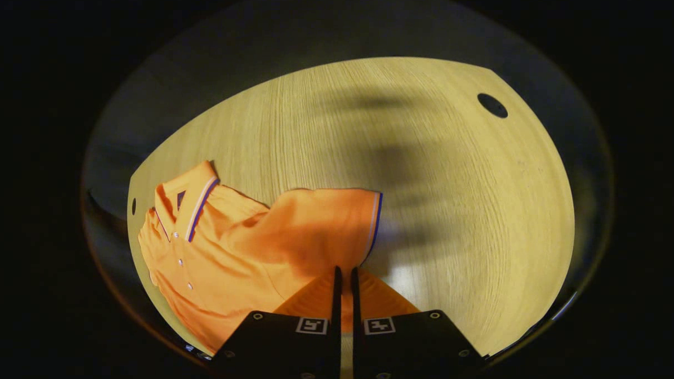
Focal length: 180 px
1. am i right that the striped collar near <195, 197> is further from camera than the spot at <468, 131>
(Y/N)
Y.
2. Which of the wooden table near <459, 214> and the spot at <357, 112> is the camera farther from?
The spot at <357, 112>.
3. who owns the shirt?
can't tell from the photo
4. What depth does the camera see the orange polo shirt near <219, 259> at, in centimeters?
15.3 cm.
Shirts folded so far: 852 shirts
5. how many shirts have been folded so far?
852 shirts have been folded so far.
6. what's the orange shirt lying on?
The orange shirt is on the wooden table.
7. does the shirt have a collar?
yes, it does
